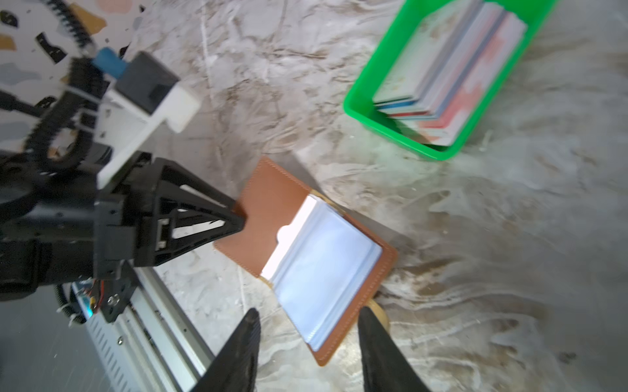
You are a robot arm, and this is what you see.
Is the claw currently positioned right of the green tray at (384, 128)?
No.
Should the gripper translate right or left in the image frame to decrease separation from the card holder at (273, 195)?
left
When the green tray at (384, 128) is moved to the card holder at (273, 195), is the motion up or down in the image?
down
